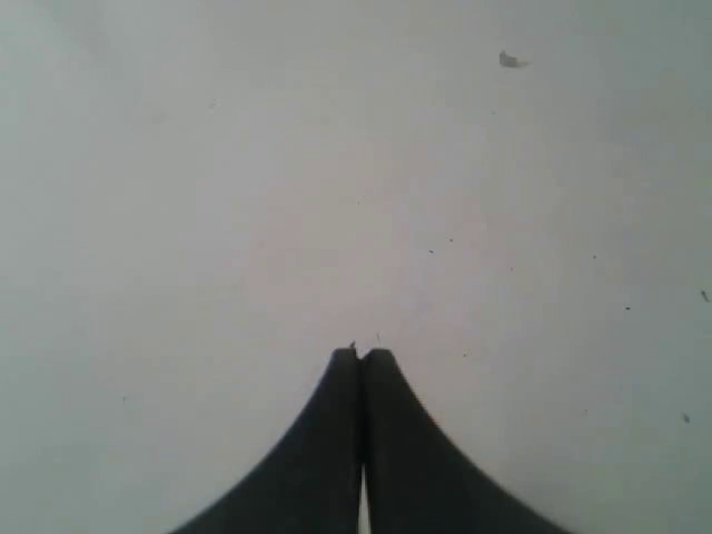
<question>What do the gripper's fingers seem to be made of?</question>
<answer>They look like dark plastic or rubber, though the photo doesn't make it certain.</answer>
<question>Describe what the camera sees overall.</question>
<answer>The view is mostly a plain, pale surface with a scattering of small dark specks and marks. Two dark gripper fingers reach in from the bottom edge and meet near the middle. No larger objects are lying in view.</answer>
<question>Estimate the real-world distance between the point near (x=510, y=59) and the point near (x=223, y=168).</question>
<answer>27.3cm.</answer>
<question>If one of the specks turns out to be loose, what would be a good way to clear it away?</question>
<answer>Wipe or brush it off gently.</answer>
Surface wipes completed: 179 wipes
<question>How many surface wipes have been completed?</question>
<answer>179 wipes have been completed.</answer>
<question>Report the depth value at the point near (x=510, y=59).</question>
<answer>49.1cm.</answer>
